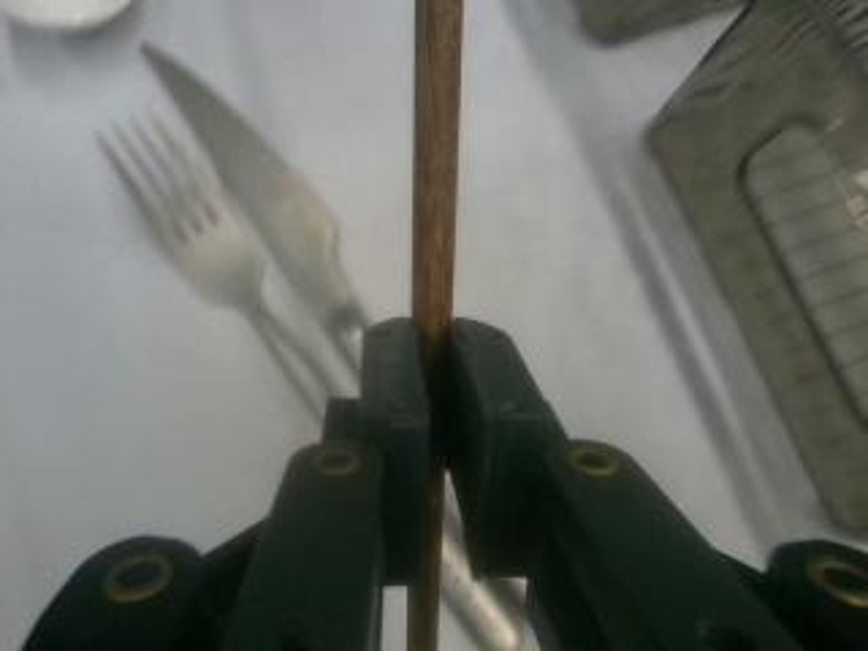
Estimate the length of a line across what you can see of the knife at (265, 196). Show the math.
Actual size: about 2.2 cm
Opposite edges: (245, 210), (300, 175)
Apparent size = sqrt((300 - 245)^2 + (210 - 175)^2) = 65 px
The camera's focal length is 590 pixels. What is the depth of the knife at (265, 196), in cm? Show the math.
Distance from the camera = focal length * actual size / apparent size = 590 * 2.2 / 65 = 20.0 cm
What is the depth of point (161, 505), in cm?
17.4
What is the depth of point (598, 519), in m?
0.058
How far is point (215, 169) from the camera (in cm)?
19.6
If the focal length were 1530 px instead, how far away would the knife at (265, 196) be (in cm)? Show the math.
Distance from the camera = focal length * actual size / apparent size = 1530 * 2.2 / 65 = 51.8 cm
